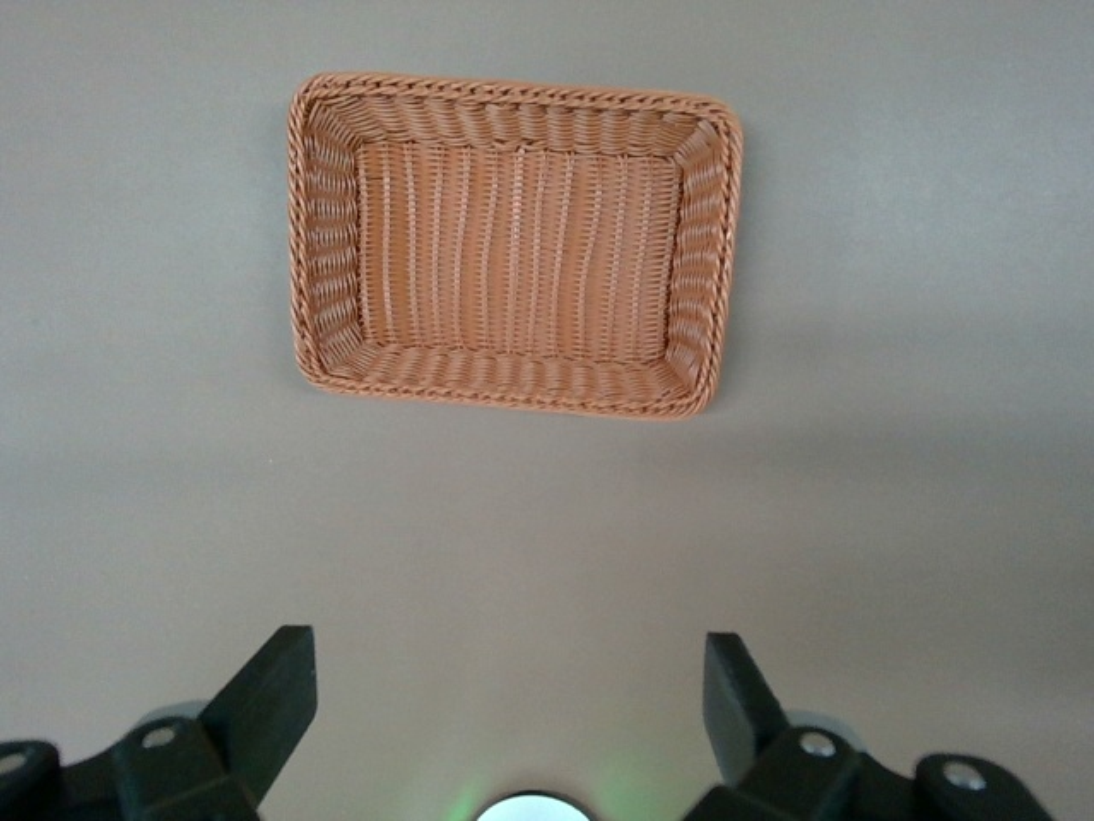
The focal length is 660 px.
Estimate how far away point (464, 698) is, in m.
0.673
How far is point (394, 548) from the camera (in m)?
0.641
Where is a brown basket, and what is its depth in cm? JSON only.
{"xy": [506, 243], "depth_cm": 56.9}
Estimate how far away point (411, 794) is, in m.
0.702
